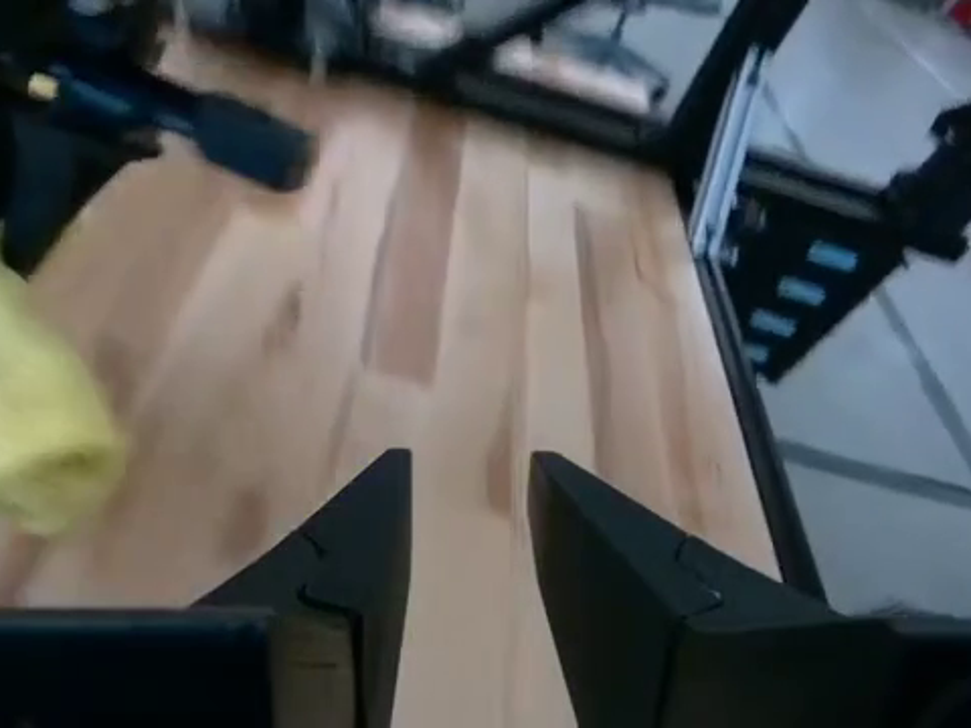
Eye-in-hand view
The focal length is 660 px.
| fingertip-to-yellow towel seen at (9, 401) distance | 164 mm |
